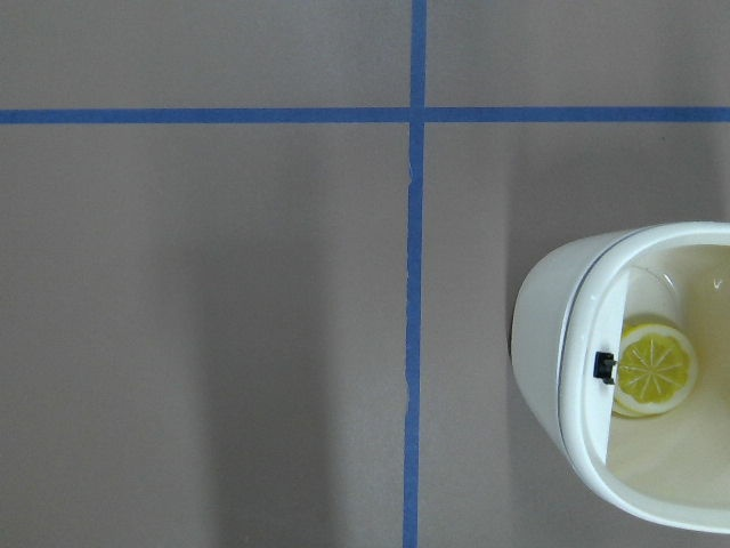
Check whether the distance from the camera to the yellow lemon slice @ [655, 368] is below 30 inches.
Yes.
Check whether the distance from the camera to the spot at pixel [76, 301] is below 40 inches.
Yes.
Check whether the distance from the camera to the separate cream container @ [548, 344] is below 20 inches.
Yes.
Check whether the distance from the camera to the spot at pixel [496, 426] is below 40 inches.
Yes.
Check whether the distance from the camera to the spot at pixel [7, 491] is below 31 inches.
Yes.
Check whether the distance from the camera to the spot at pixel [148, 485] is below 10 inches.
No.
